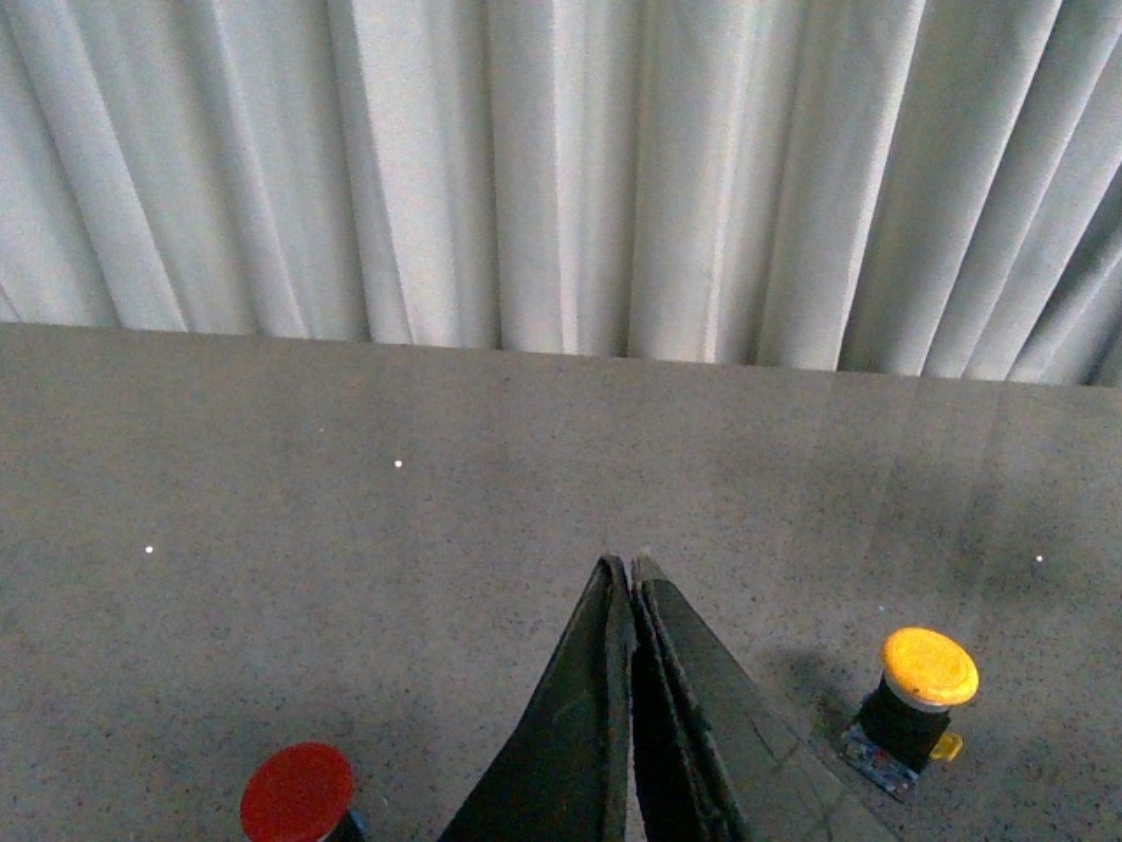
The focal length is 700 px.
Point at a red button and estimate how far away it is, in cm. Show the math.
Location: (300, 792)
Endpoints: (244, 792), (353, 792)
Size in the image = 353 − 244 = 109 px
Actual size ≈ 3.5 cm
Depth = focal length × actual size / size in the image = 700 × 3.5 / 109 = 22.5 cm
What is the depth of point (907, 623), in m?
0.405
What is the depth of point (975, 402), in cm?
64.8
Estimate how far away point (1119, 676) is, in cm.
37.5
